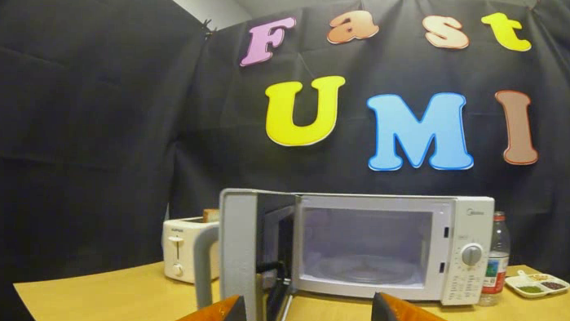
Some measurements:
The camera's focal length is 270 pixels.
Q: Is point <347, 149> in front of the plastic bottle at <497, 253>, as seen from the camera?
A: nope
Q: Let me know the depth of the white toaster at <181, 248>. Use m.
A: 0.531 m
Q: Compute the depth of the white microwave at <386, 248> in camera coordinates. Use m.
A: 0.453 m
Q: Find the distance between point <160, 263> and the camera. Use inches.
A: 26.5 in
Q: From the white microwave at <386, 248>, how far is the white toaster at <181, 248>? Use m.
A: 0.435 m
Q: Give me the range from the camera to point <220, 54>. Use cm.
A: 122.1 cm
